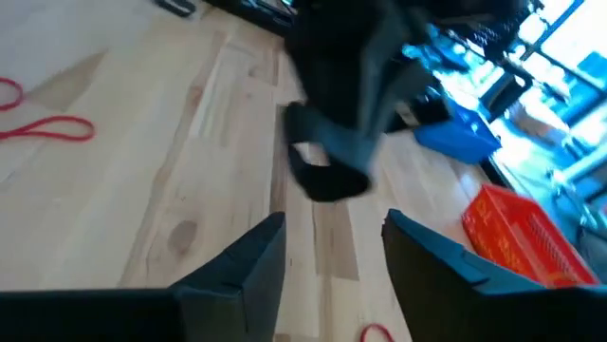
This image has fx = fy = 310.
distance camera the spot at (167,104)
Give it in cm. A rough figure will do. 31cm
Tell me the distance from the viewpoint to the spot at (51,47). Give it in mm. 292mm
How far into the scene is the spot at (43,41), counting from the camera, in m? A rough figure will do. 0.29m
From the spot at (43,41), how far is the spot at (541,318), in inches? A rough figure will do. 16in
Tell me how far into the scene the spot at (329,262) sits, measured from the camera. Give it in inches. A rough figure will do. 11in
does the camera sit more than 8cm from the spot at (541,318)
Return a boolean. false
